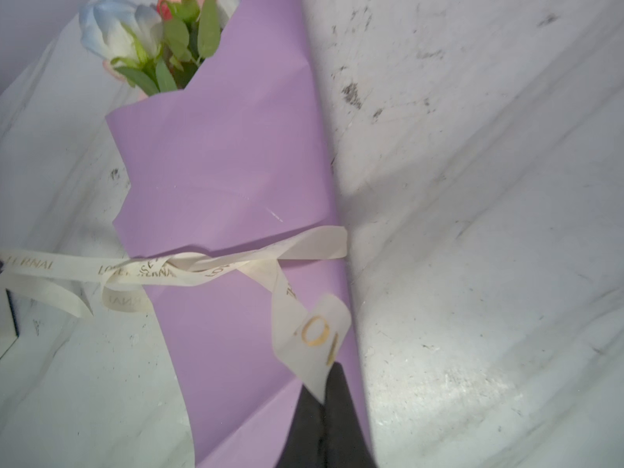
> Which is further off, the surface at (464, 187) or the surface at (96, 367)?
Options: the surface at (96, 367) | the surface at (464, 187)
the surface at (96, 367)
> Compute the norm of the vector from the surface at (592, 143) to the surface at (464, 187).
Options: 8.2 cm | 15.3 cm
8.2 cm
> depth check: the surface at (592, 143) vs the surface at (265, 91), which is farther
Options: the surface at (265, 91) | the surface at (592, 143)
the surface at (265, 91)
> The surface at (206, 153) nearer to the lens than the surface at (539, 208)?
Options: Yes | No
No
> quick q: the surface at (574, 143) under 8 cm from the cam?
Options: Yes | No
No
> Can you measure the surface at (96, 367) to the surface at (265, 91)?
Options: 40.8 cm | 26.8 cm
40.8 cm
